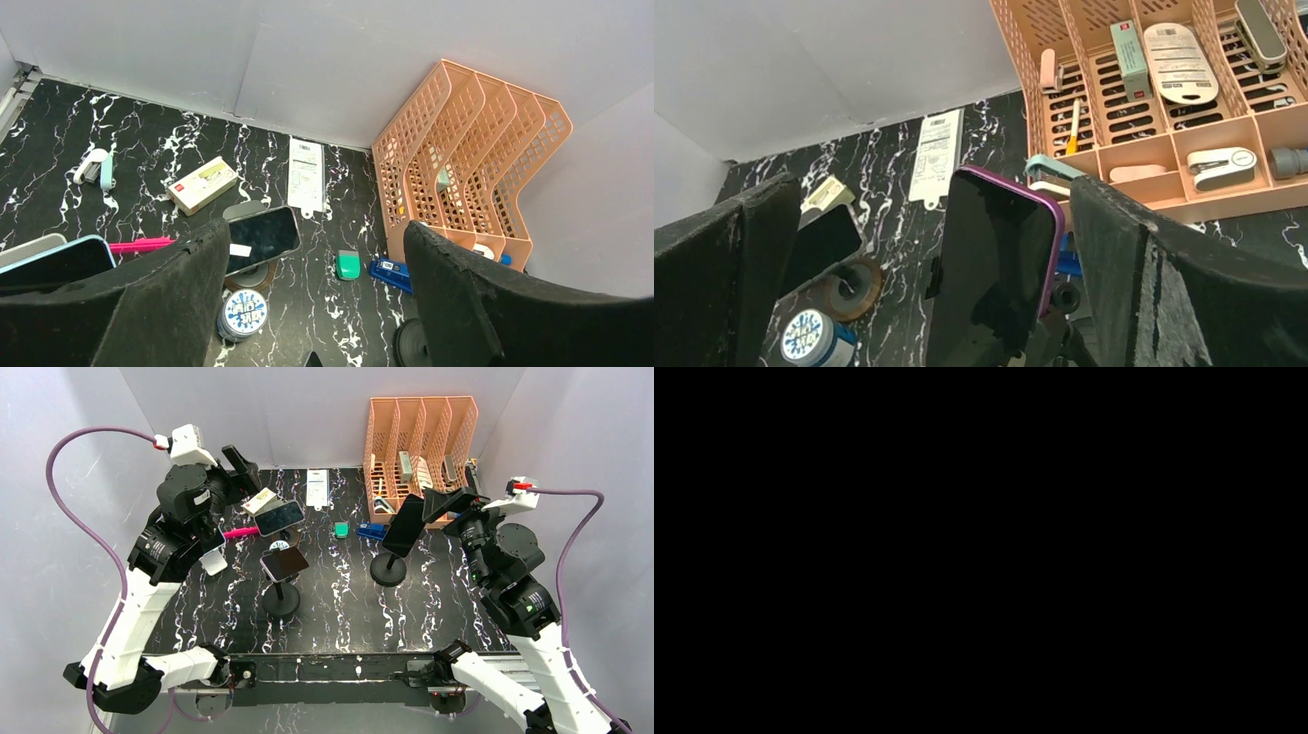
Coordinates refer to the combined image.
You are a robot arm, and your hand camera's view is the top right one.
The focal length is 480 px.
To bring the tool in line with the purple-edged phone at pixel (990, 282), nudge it right.
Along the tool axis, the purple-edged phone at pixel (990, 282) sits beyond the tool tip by 1.8 centimeters.
